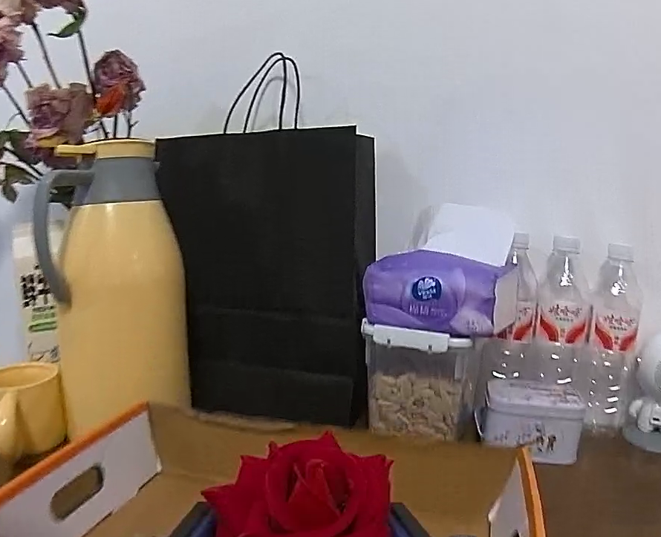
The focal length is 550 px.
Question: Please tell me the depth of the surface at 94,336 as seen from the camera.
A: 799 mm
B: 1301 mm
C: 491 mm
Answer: C

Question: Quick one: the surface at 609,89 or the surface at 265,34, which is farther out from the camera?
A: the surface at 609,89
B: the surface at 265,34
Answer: B

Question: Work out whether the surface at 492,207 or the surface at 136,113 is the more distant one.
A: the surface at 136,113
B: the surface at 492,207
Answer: A

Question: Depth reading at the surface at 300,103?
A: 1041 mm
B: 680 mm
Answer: B

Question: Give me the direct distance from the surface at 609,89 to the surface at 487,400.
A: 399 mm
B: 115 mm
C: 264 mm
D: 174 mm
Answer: A

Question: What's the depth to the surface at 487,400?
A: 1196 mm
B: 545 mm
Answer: B

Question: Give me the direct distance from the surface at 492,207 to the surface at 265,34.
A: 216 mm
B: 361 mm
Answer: B

